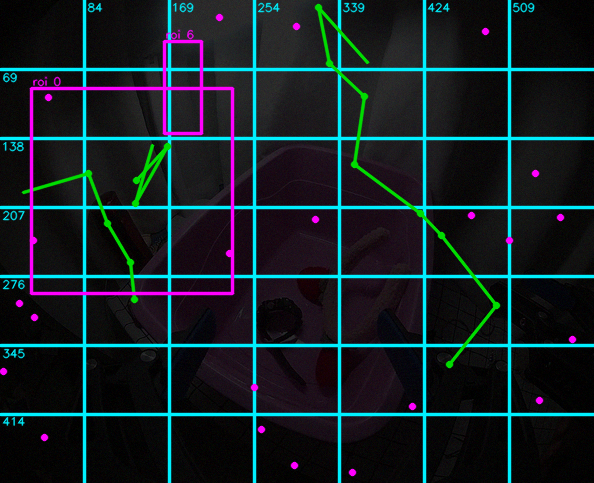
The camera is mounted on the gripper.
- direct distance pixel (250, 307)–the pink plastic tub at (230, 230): 13.9 centimeters
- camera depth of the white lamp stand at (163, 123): 32.5 centimeters
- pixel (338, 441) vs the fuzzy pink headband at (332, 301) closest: pixel (338, 441)
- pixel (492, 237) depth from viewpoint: 27.6 centimeters
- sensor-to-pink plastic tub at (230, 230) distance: 29.7 centimeters
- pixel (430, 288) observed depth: 17.8 centimeters
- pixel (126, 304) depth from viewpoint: 35.5 centimeters
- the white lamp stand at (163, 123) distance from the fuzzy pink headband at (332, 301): 43.5 centimeters
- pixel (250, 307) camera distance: 36.4 centimeters
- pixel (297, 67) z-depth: 25.1 centimeters
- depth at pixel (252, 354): 31.2 centimeters
